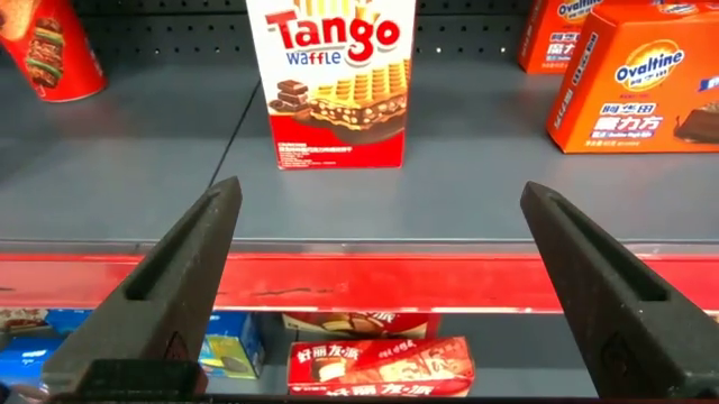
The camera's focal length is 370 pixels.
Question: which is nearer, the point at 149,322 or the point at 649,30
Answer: the point at 149,322

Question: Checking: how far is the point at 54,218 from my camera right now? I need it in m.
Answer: about 0.260 m

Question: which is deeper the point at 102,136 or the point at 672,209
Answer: the point at 102,136

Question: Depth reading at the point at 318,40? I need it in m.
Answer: about 0.235 m

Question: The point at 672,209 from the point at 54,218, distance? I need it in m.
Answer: about 0.437 m

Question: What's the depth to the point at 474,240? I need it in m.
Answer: about 0.236 m

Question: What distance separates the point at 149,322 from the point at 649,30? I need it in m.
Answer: about 0.318 m

